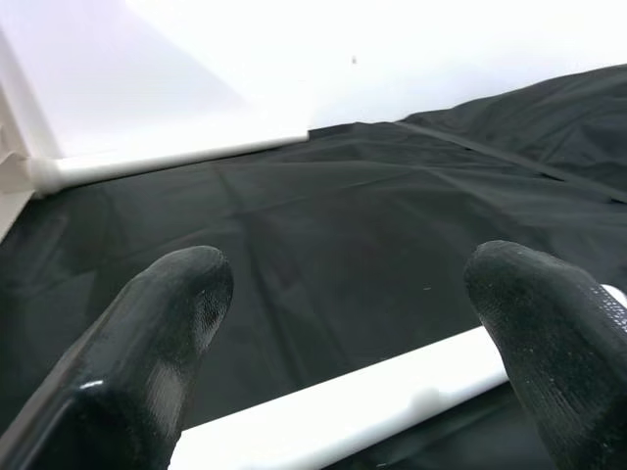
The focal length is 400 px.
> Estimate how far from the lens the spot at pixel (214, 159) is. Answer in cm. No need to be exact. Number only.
61
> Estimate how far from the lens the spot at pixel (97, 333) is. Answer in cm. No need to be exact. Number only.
6
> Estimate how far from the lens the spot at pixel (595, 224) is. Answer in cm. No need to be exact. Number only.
32
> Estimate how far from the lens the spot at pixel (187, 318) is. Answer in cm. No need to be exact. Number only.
7
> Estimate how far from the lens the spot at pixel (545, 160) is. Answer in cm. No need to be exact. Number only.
45
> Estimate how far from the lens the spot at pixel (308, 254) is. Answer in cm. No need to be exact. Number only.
32
